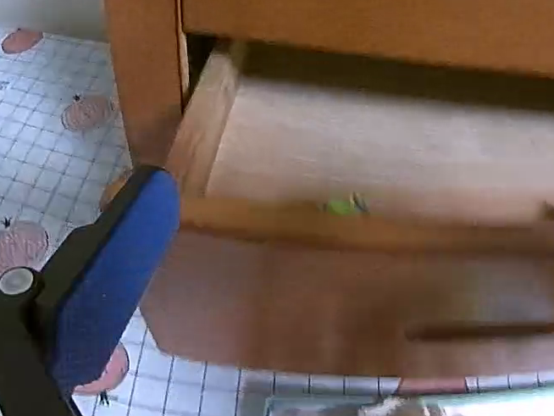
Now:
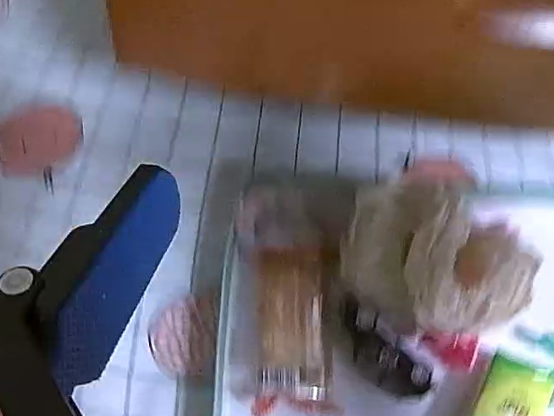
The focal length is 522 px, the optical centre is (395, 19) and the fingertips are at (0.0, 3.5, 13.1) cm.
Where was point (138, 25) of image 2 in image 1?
[163, 317]
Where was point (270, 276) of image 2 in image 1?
out of view
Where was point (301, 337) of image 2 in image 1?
out of view
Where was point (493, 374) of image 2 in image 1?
out of view
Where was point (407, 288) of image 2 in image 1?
out of view
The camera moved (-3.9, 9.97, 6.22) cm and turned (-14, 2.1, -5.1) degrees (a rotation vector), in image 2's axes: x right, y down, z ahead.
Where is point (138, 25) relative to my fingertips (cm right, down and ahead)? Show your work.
In image 1: (163, 317)
Lens distortion: too large to triangulate
Depth: about 19.8 cm
Right of the camera: about -10.6 cm
Down from the camera: about 0.3 cm
Offset = (right, down, depth) - fingertips = (-10.6, 0.3, 19.8) - (0.0, 3.5, 13.1) = (-10.6, -3.2, 6.7) cm
Between the fingers? no
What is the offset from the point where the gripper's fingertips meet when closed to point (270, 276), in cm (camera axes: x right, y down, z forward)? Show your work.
In image 1: out of view, so can't triangulate
Depth: about 27.0 cm
Right of the camera: about -7.2 cm
Down from the camera: about 14.9 cm
Offset = (right, down, depth) - fingertips = (-7.2, 14.9, 27.0) - (0.0, 3.5, 13.1) = (-7.2, 11.4, 13.9) cm
Between the fingers? no
